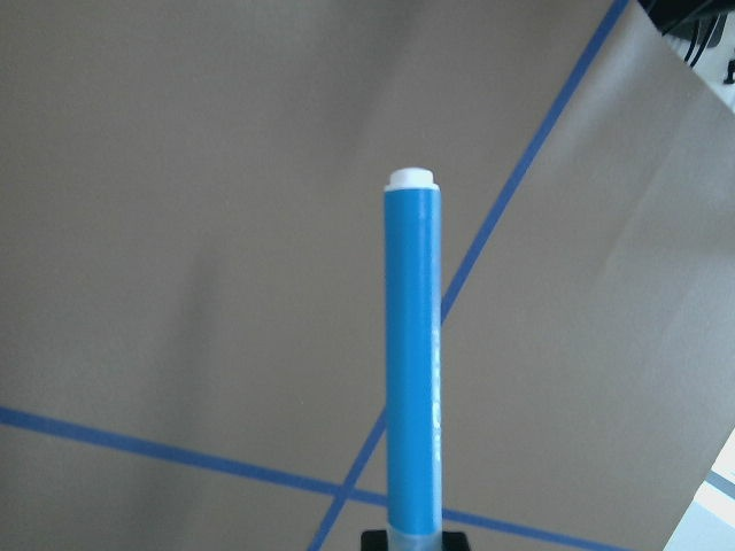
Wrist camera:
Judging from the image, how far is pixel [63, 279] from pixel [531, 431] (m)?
approximately 0.356 metres

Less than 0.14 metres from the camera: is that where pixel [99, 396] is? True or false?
false

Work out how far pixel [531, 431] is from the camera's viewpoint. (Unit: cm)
approximately 43.5 centimetres

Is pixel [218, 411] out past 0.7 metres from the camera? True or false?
false

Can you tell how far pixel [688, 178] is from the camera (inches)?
approximately 17.0 inches

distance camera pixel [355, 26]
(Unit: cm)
approximately 30.0 centimetres

